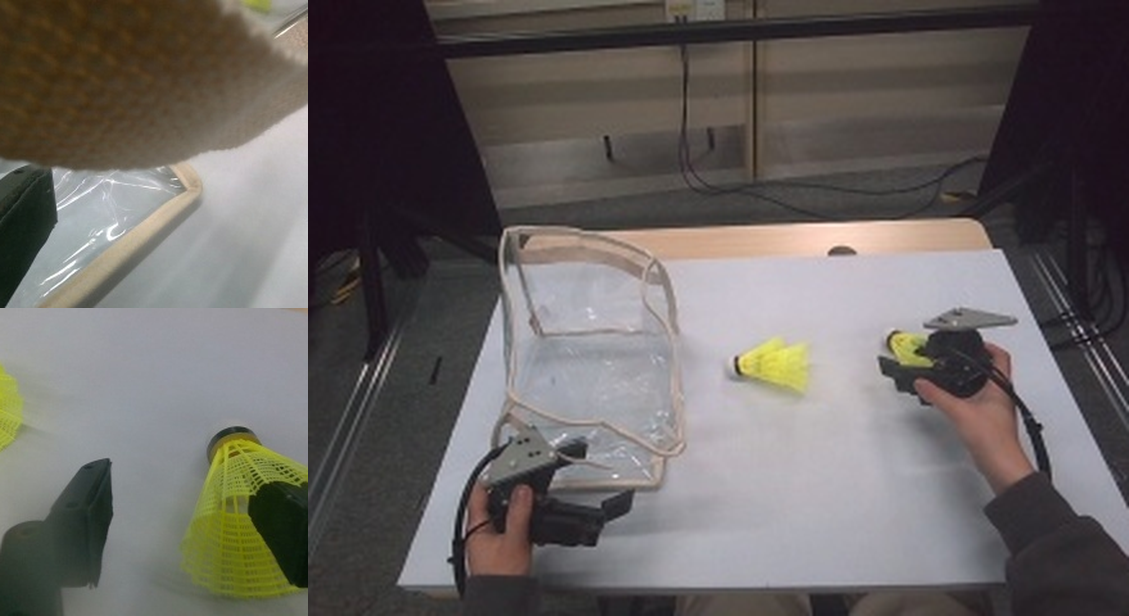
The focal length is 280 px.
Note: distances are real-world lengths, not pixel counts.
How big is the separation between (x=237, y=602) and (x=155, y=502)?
0.192 ft

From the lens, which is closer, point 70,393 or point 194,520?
point 194,520

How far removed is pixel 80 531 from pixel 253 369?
18.4cm

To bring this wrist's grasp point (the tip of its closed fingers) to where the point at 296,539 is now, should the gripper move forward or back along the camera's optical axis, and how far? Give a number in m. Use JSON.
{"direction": "back", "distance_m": 0.041}

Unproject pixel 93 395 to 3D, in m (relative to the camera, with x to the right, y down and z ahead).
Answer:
(-0.042, -0.046, 0.194)

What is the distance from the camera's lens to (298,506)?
0.070 m

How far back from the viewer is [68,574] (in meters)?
0.070

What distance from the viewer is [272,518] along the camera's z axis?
0.269 ft

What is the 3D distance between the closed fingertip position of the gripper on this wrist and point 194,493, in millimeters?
38

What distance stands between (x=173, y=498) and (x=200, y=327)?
16.4 cm

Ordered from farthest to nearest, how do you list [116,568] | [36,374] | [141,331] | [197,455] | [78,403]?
1. [141,331]
2. [36,374]
3. [78,403]
4. [197,455]
5. [116,568]

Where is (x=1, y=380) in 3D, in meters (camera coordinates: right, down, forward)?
(-0.090, -0.048, 0.165)

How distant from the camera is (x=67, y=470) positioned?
15.9 cm

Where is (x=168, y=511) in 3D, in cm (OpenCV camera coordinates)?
(0.7, 2.5, 14.2)

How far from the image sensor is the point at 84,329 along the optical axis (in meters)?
0.244

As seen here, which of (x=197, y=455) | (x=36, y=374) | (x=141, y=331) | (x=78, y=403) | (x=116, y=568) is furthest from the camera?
(x=141, y=331)

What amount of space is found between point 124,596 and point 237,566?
5.1 cm

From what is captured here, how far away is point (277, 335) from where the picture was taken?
0.742ft

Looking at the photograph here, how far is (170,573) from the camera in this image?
0.124 m

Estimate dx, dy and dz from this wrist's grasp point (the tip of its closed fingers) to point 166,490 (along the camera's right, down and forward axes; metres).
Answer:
(-0.003, 0.009, 0.036)

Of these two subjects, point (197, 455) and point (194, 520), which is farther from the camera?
point (197, 455)

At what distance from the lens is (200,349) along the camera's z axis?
8.60 inches

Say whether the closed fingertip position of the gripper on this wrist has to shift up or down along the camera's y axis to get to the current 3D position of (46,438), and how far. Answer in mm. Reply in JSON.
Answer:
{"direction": "up", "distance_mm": 21}

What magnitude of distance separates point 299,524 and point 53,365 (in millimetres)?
207

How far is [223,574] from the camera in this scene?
0.396 feet

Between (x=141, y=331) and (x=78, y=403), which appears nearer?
(x=78, y=403)

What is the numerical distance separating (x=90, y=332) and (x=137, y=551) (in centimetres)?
19.3
